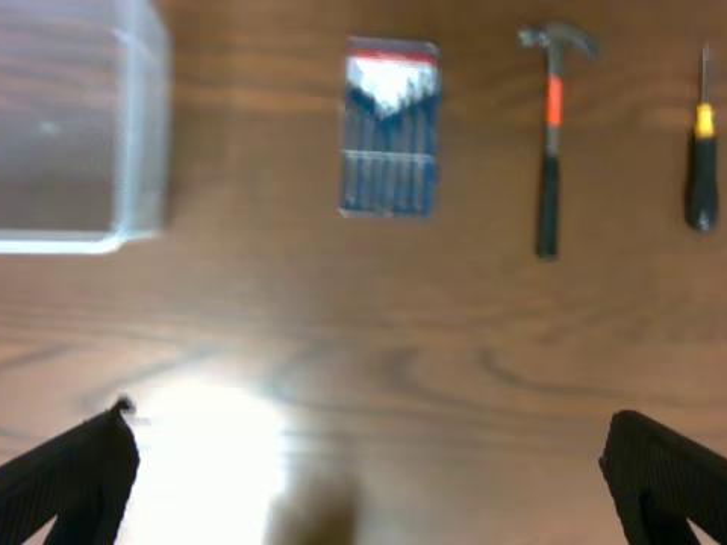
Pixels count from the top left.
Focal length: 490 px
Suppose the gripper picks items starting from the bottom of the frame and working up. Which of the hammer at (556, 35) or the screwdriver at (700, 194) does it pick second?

the hammer

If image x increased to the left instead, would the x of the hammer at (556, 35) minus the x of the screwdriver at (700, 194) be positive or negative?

positive

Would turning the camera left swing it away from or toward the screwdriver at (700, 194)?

away from

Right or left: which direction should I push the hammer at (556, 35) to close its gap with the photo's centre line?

left

